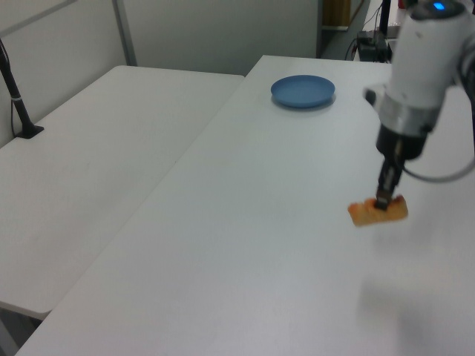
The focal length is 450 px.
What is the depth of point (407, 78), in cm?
63.7
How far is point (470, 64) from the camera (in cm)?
62.5
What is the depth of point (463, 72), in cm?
63.9
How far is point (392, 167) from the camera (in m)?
0.735
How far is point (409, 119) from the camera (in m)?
0.668
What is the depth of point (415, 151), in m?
0.715
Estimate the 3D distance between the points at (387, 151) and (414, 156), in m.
0.043
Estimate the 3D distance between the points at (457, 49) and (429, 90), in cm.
6.3
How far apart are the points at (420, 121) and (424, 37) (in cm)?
12.6
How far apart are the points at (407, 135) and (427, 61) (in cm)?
12.8
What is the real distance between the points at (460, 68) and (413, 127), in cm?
10.2
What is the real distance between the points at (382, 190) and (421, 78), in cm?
19.8
